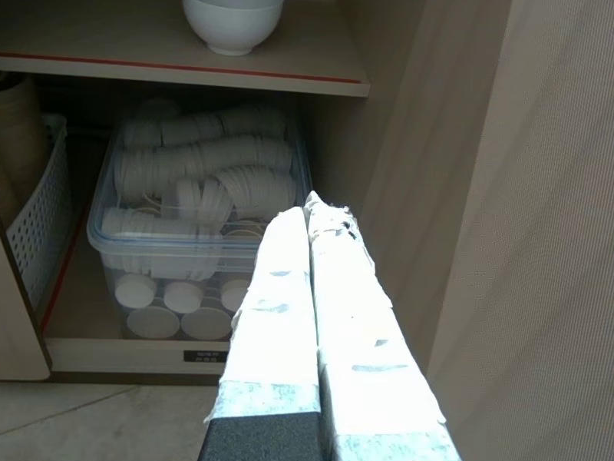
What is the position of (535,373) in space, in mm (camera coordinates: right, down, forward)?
(134, 85, 301)

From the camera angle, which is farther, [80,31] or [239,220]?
[239,220]

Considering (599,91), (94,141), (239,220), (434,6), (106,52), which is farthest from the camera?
(94,141)

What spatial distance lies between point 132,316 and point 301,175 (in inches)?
13.05

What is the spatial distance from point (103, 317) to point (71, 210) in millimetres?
237

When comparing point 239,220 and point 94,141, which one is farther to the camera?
point 94,141

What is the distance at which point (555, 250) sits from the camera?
0.935ft

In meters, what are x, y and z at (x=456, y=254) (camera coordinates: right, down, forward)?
(0.110, 0.018, 0.379)

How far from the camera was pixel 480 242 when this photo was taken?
0.35m

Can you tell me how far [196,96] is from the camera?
0.91 metres

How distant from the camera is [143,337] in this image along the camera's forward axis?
749mm

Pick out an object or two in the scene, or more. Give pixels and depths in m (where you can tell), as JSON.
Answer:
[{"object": "white slatted basket", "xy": [43, 206], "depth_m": 0.714}, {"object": "bowl", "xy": [232, 11], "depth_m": 0.519}, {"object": "open cabinet", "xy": [142, 38], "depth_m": 0.576}, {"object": "clear box", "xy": [196, 253]}]

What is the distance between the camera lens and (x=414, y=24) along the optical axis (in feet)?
1.46

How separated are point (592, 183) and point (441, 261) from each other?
5.94 inches

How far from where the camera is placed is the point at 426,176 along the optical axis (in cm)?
41.7

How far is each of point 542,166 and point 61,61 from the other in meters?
0.48

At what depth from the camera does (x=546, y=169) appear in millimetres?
289

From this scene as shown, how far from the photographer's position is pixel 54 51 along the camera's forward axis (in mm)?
526
